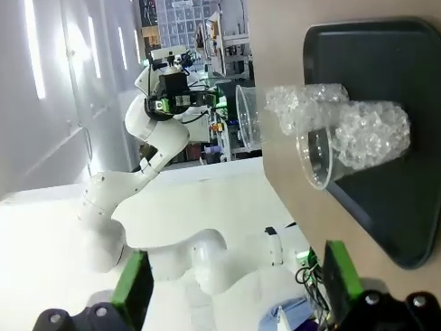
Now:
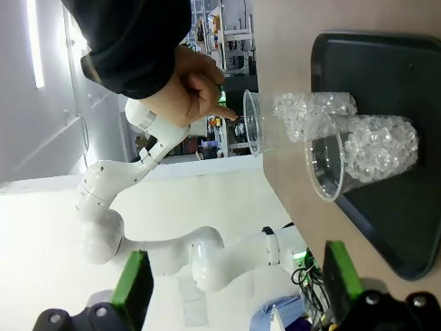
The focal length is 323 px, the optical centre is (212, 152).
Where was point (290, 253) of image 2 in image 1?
[293, 253]
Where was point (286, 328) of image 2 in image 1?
out of view
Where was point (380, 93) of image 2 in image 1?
[371, 81]
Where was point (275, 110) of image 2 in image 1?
[266, 104]
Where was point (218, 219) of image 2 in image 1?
[220, 221]
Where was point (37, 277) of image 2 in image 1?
[43, 286]
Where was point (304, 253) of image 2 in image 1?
[307, 252]
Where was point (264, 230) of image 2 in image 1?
[266, 230]
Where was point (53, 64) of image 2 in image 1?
[54, 75]
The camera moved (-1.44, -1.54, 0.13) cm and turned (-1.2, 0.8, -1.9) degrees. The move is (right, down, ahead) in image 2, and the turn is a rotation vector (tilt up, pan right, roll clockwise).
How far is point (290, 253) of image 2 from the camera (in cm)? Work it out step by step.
Match in image 1: (293, 253)
Lens distortion: too large to triangulate
Depth by eye ≈ 89.8 cm
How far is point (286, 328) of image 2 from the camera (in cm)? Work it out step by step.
Match in image 1: out of view, so can't triangulate
Depth by eye ≈ 215.8 cm
